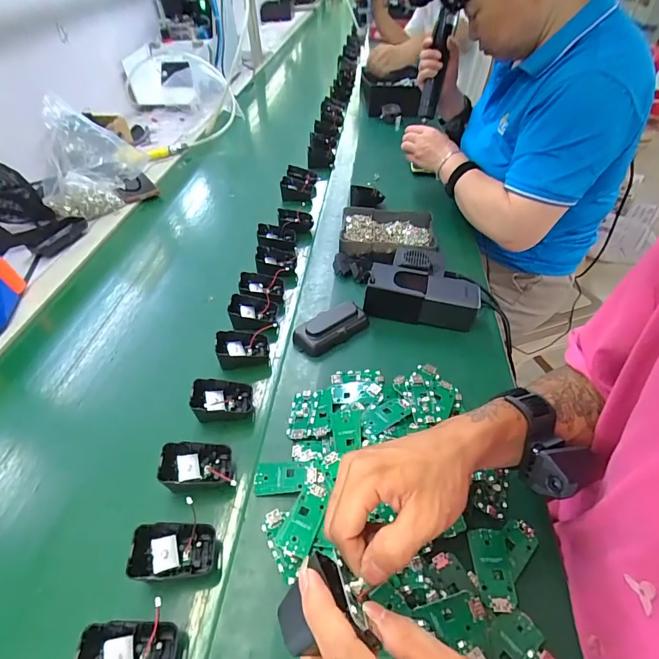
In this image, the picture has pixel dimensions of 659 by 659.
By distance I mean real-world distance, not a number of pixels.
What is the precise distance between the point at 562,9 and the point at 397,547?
803mm

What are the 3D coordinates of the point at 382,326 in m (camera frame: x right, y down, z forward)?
(0.077, -0.005, 0.572)

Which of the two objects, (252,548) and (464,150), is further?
(464,150)

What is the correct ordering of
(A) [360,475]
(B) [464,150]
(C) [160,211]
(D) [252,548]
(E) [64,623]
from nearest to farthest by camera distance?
(A) [360,475] < (D) [252,548] < (E) [64,623] < (B) [464,150] < (C) [160,211]

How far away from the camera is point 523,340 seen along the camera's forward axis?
3.009ft

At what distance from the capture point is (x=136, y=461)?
0.557m

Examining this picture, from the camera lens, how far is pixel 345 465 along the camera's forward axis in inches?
10.83

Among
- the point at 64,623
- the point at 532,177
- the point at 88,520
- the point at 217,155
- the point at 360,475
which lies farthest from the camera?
the point at 217,155

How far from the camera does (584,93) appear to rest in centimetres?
58.4

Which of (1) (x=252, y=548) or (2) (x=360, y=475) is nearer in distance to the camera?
(2) (x=360, y=475)

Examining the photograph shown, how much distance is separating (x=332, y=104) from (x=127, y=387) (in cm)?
103.8

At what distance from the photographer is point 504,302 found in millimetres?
829

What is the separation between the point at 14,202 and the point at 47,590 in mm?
715

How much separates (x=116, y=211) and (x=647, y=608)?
0.970 metres

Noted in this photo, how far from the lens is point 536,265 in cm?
79.1

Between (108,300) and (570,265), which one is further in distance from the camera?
(570,265)

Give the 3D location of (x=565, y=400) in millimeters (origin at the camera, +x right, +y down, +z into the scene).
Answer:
(206, 62, 348)

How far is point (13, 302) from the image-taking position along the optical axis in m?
0.620

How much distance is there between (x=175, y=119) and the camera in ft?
4.126

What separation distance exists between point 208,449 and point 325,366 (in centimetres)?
17.6

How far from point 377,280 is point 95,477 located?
457mm

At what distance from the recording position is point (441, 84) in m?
0.812

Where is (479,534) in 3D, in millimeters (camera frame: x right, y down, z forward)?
(139, 189, 369)
